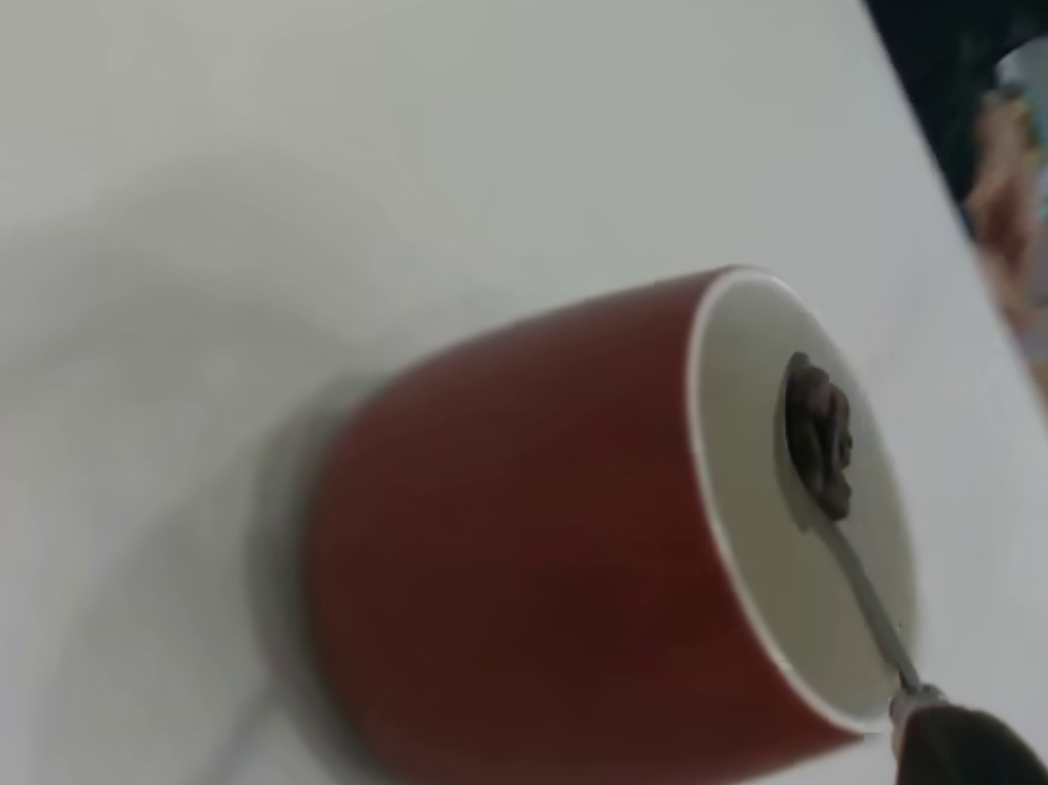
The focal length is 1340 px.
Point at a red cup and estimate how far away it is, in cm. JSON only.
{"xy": [537, 554], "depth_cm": 20.8}
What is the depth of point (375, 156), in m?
0.309
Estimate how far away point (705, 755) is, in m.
0.217
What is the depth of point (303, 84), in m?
0.295
